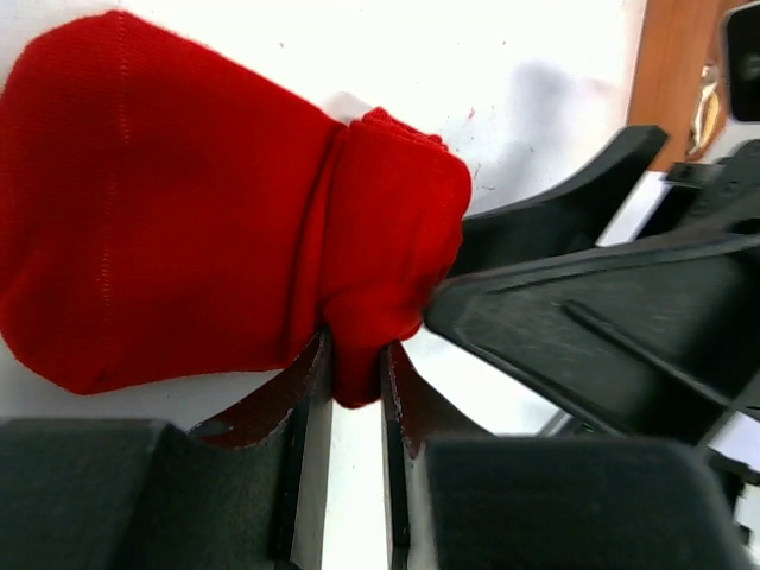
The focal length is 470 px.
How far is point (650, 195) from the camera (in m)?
0.42
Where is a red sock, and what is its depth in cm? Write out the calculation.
Position in the image: (179, 214)
Opposite edges: (150, 382), (264, 78)
Size in the image = sqrt((264 - 150)^2 + (382 - 78)^2) = 325 px
Real size: about 8.0 cm
Distance = focal length * real size / size in the image = 470 * 8.0 / 325 = 11.6 cm
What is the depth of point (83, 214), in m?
0.09
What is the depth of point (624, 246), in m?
0.12
